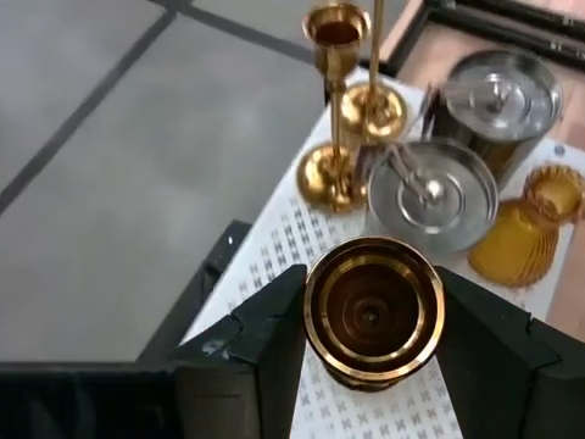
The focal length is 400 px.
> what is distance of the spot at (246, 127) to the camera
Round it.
Around 1.6 meters.
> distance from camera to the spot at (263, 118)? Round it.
1.6 meters.
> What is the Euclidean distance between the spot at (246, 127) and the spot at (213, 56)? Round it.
0.4 meters or so.
